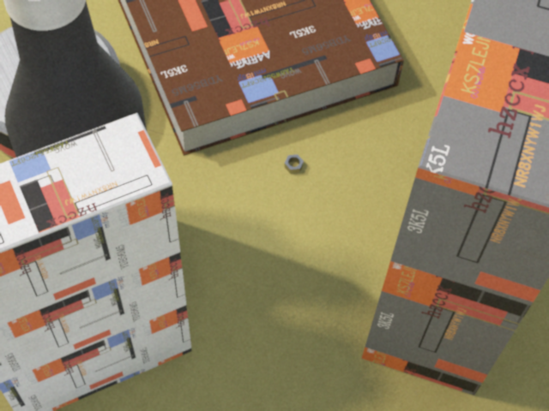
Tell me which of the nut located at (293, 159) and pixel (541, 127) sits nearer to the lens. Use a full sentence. In this photo, of the nut located at (293, 159) and pixel (541, 127), the one closer to the camera is pixel (541, 127).
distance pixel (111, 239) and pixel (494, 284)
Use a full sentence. Pixel (494, 284) lies at a distance from pixel (111, 239) of about 158 millimetres.
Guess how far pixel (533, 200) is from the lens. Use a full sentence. In this image, the depth of pixel (533, 200) is roughly 371 millimetres.
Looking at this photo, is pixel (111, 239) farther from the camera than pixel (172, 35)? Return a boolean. false
